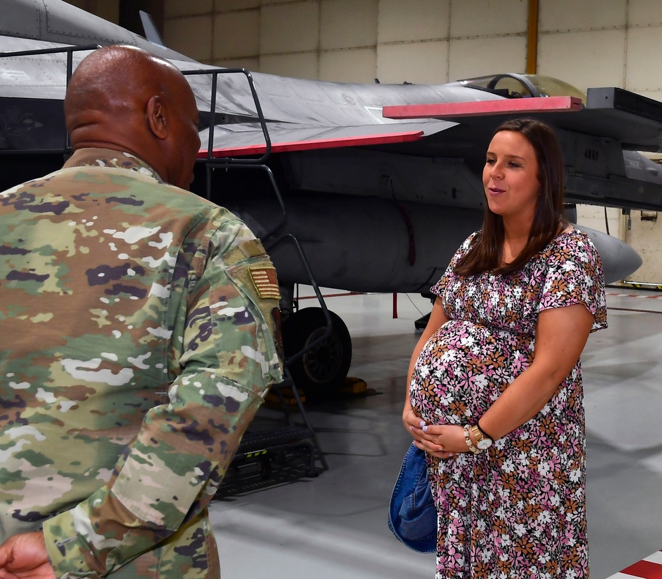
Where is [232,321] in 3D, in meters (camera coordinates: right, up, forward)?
(-0.16, -0.05, 1.26)

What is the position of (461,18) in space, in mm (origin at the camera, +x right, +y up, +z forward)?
(2903, 6034, 17328)

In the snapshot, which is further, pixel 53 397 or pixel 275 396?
pixel 275 396

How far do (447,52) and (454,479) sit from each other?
1643 centimetres

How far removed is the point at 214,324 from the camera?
1264 mm

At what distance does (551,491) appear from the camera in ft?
7.35

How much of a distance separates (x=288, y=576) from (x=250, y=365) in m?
2.32

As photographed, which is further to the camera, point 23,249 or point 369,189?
point 369,189

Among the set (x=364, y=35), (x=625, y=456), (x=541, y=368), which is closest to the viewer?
(x=541, y=368)

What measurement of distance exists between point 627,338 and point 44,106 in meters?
8.00

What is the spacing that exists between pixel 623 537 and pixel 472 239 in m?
2.08

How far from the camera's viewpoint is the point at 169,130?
143 cm

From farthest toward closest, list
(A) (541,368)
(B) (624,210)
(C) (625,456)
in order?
(B) (624,210) > (C) (625,456) > (A) (541,368)

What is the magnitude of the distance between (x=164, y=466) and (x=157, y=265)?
321 mm

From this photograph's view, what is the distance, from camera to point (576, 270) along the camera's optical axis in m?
2.19

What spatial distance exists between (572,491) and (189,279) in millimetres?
1482

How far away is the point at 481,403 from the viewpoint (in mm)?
2281

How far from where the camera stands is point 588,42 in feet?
53.7

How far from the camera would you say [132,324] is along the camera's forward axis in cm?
127

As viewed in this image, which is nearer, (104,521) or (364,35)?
(104,521)

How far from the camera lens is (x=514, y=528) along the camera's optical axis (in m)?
2.26

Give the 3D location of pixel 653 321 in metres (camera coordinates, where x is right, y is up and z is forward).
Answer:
(4.89, -0.49, 11.77)

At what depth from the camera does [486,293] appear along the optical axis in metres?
2.34
